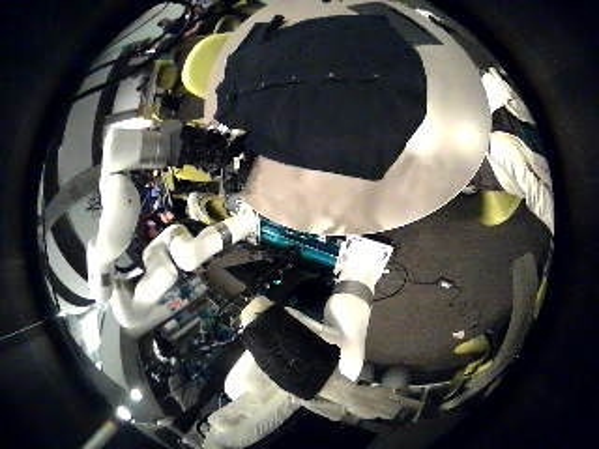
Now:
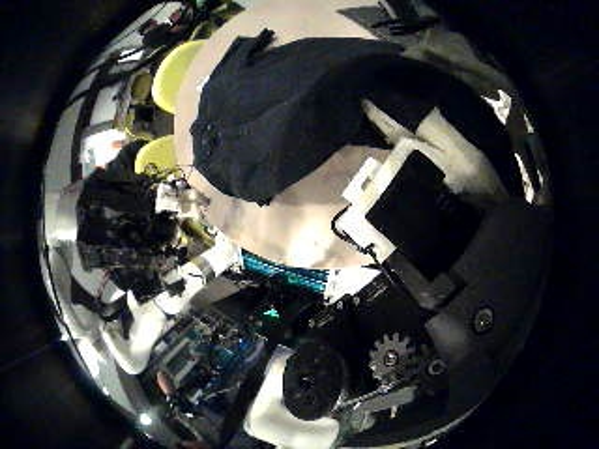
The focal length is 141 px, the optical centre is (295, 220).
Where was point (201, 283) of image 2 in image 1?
[219, 245]
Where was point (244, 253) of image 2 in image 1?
[262, 225]
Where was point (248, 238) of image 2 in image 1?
[267, 204]
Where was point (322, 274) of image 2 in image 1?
[335, 247]
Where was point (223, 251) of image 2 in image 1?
[243, 222]
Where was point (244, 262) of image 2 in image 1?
[261, 235]
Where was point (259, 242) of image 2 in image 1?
[276, 208]
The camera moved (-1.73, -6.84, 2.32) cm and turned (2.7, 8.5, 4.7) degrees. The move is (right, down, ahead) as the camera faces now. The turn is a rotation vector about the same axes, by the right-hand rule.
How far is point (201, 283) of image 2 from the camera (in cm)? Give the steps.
Same point in image 1: (219, 245)
Lens distortion: too large to triangulate
Depth by eye ~ 36.4 cm
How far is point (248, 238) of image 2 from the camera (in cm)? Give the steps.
Same point in image 1: (267, 204)
Lens distortion: small
Corrected for the turn = (267, 204) rotated by (-2.7, -8.5, -4.7) degrees = (244, 213)
Parallax in y = 213 - 238 = -25 px
Pixels from centre = 213 - 220 = -7 px
Depth = (focal length * move down - pixels from centre * move ahead) / parallax = (141 * (-6.84) - (-7) * 2.32) / (-25) = (-964.44 - (-16.24)) / (-25) = -948.2 / (-25) = 37.9 cm
